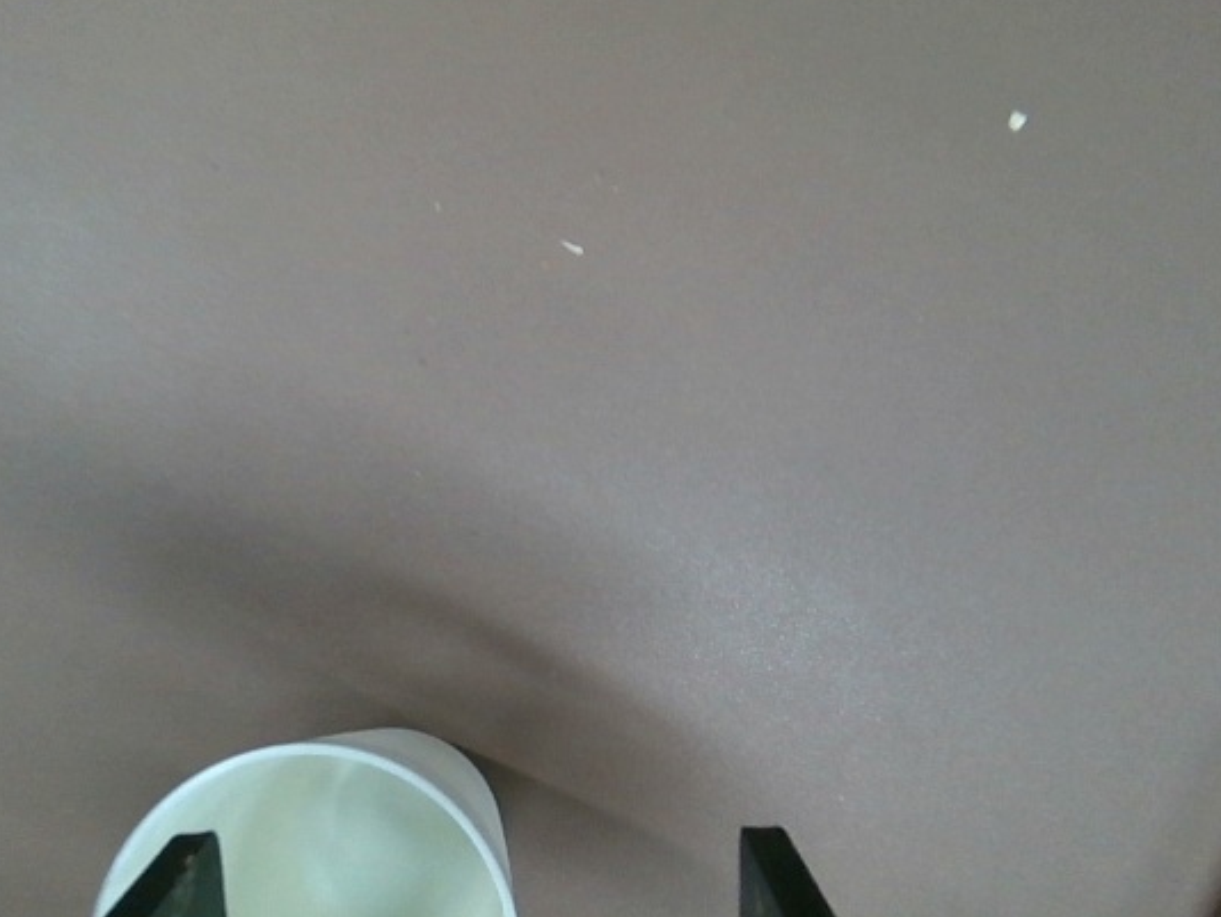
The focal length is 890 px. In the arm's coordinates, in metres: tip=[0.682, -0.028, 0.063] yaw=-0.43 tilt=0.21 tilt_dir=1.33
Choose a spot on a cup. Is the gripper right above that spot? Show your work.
Cup: at (369, 904)
Where the gripper would land: (486, 832)
Offset right in the image ≈ -0.036 m
Offset up in the image ≈ -0.033 m
Image right, in the arm's axes = (cos(yaw), sin(yaw)) = (cos(-0.43), sin(-0.43)) = (0.909, -0.417)
Image up, in the arm's axes = (-sin(yaw), cos(yaw)) = (0.417, 0.909)
Move = offset right · image right + offset up · image up = -0.036 · (0.909, -0.417) + (-0.033) · (0.417, 0.909) = (-0.046, -0.015) m
New position = tip + move = (0.682, -0.028) + (-0.046, -0.015) = (0.636, -0.043) m
Distance to move = √((-0.046)² + (-0.015)²) = 0.048 m
Lined up (within 0.02 m)? 0.048 ≥ 0.02, so no
